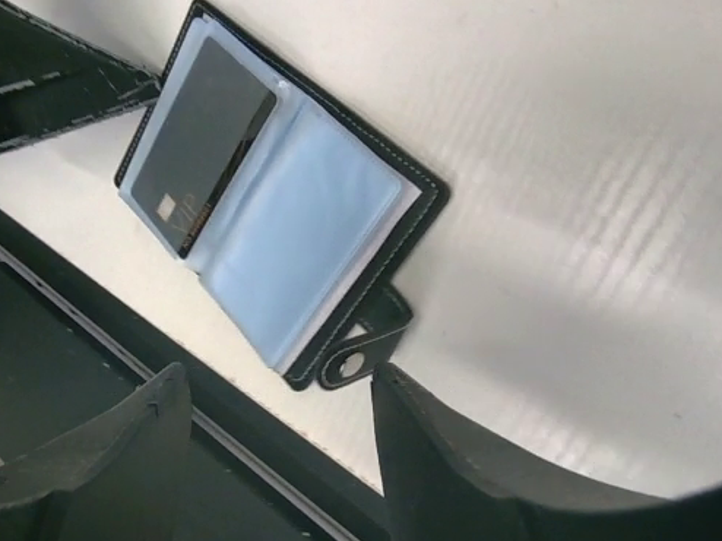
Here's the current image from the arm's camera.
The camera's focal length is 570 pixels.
(1) Would advancing the gripper 8 inches along its pointing direction carry the fingertips beyond the point level with the grey credit card?
A: Yes
B: No
Solution: A
(2) With respect to the card holder near <295, 211>, does the grey credit card appear down or up in the frame?
A: up
B: down
Solution: A
(3) Is my hand over to the left of the grey credit card?
A: No
B: Yes
Solution: A
